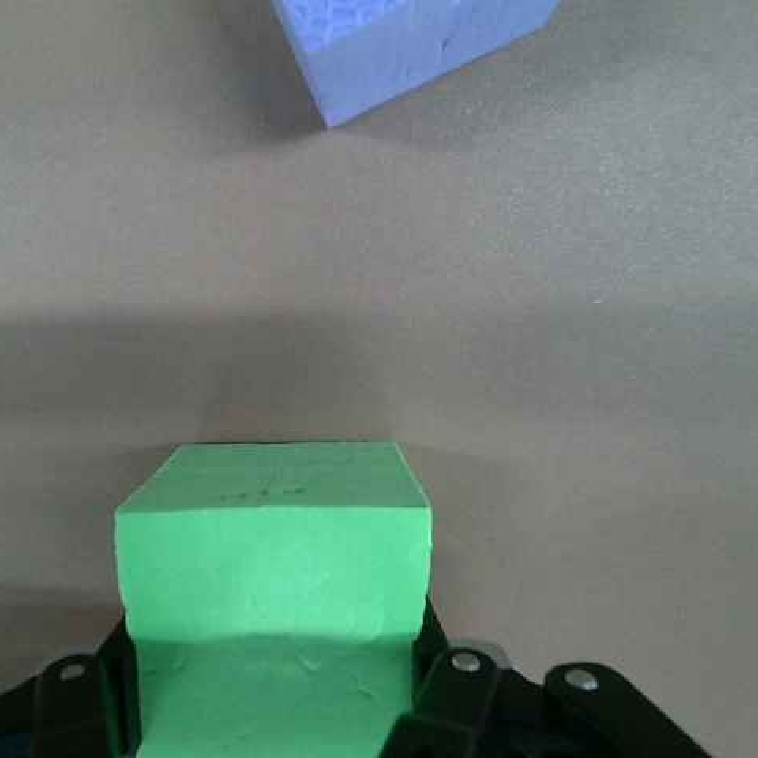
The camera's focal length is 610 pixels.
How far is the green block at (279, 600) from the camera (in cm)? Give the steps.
True size ≈ 5.8 cm
Endpoints: (123, 600), (424, 600)
Apparent size = 424 − 123 = 301 px
Distance from the camera = focal length × true size ÷ apparent size = 610 × 5.8 ÷ 301 = 11.8 cm
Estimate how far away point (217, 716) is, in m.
0.118
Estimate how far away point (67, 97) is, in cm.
16.6
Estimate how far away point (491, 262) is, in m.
0.165
